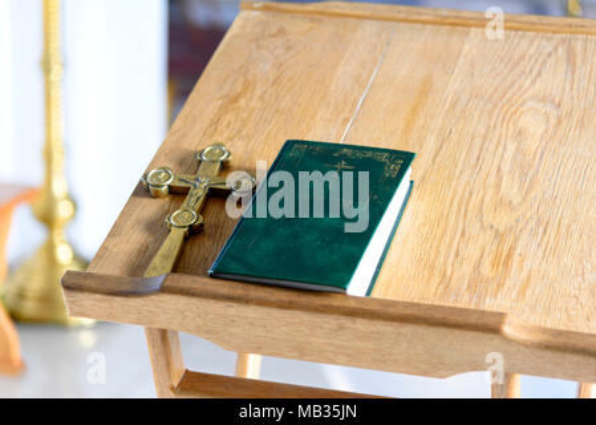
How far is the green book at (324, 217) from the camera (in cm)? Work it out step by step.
Endpoints: (208, 273), (414, 154)
Physical span ≈ 23.7 cm
Span in the image = √((414 - 208)² + (273 - 154)²) = 238 px
Focal length ≈ 2180 px
Depth = focal length · physical span / span in the image = 2180 · 23.7 / 238 = 217.1 cm
